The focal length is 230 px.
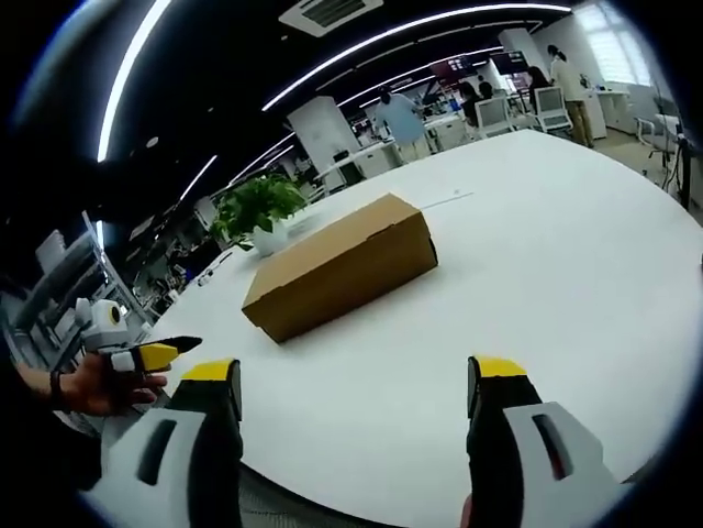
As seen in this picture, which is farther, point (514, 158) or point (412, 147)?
point (412, 147)

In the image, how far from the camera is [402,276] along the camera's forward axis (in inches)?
13.05

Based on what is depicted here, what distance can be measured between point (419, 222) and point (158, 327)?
1553 millimetres

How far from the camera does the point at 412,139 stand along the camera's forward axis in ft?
8.09

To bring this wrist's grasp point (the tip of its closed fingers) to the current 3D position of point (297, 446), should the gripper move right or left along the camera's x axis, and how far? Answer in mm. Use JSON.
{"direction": "left", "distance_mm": 72}

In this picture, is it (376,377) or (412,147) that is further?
(412,147)

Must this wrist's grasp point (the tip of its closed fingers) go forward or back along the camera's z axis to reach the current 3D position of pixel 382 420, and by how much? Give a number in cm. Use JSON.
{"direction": "forward", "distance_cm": 5.3}

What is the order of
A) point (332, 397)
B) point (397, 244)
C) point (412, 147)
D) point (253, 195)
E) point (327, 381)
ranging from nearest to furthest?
point (332, 397) < point (327, 381) < point (397, 244) < point (253, 195) < point (412, 147)

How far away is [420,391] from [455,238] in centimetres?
26.4

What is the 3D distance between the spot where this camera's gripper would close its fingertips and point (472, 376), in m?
0.06

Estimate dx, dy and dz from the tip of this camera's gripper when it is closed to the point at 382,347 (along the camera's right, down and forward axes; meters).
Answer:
(0.024, 0.048, 0.133)

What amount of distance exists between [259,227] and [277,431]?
627mm

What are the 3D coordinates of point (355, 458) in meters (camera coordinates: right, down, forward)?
(0.002, 0.182, 0.155)

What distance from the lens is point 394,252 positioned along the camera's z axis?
0.31 m

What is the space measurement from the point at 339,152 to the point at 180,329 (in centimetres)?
541.9

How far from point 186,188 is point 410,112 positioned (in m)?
5.62

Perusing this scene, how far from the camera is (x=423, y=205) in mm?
543

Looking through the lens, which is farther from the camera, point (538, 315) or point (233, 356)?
point (233, 356)

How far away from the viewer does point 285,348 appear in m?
0.34

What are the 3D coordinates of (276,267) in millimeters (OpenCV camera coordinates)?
(-133, 14, 389)

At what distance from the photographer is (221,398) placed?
6.4 cm

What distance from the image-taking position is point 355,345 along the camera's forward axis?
0.28m

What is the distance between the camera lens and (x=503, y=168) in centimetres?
49.6

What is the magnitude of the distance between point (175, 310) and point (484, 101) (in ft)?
10.27

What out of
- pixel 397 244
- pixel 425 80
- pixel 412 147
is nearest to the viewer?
pixel 397 244

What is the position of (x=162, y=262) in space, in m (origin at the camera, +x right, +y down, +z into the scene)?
(-5.144, 0.068, 4.696)

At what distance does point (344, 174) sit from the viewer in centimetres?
439.5
